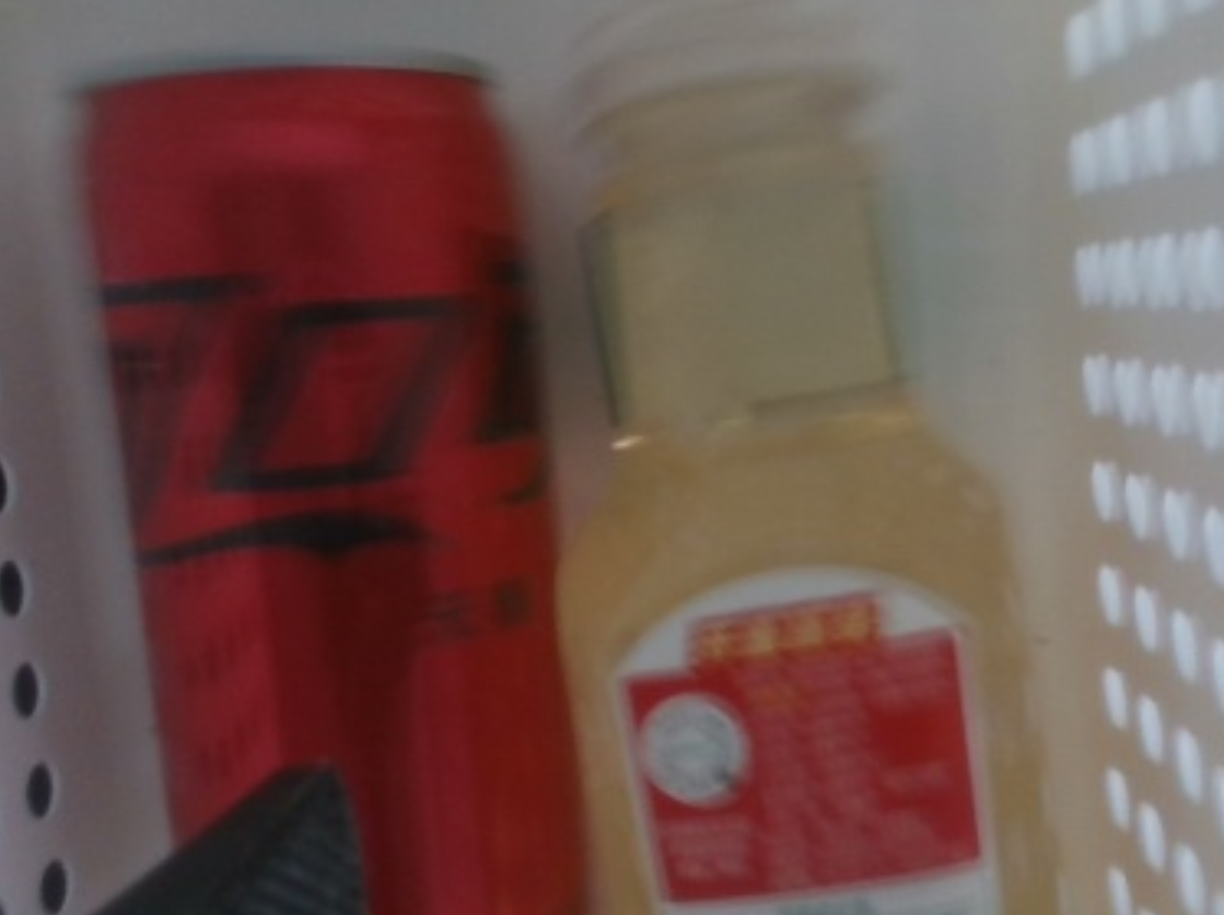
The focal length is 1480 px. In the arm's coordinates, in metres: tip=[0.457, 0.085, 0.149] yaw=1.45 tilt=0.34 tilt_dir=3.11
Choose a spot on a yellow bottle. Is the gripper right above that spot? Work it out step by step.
Yellow bottle: at (792, 710)
Going straight down, the gripper lands at: (836, 711)
Gap right in the image ~ -0.005 m
Gap up in the image ~ 0.000 m
Image right, in the arm's axes = (cos(yaw), sin(yaw)) = (cos(1.45), sin(1.45)) = (0.121, 0.993)
Image up, in the arm's axes = (-sin(yaw), cos(yaw)) = (-0.993, 0.121)
Move = gap right * image right + gap up * image up = -0.005 * (0.121, 0.993) + 0.000 * (-0.993, 0.121) = (-0.001, -0.005) m
New position = tip + move = (0.457, 0.085) + (-0.001, -0.005) = (0.456, 0.080) m
Distance to move = sqrt((-0.001)**2 + (-0.005)**2) = 0.005 m
Lined up (within 0.02 m)? 0.005 < 0.02, so yes
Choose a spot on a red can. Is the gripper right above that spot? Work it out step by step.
Red can: at (316, 516)
Going straight down, the gripper lands at: (836, 711)
Gap right in the image ~ -0.059 m
Gap up in the image ~ 0.025 m
Image right, in the arm's axes = (cos(yaw), sin(yaw)) = (cos(1.45), sin(1.45)) = (0.121, 0.993)
Image up, in the arm's axes = (-sin(yaw), cos(yaw)) = (-0.993, 0.121)
Move = gap right * image right + gap up * image up = -0.059 * (0.121, 0.993) + 0.025 * (-0.993, 0.121) = (-0.032, -0.056) m
New position = tip + move = (0.457, 0.085) + (-0.032, -0.056) = (0.425, 0.029) m
Distance to move = sqrt((-0.032)**2 + (-0.056)**2) = 0.064 m
Lined up (within 0.02 m)? 0.064 >= 0.02, so no
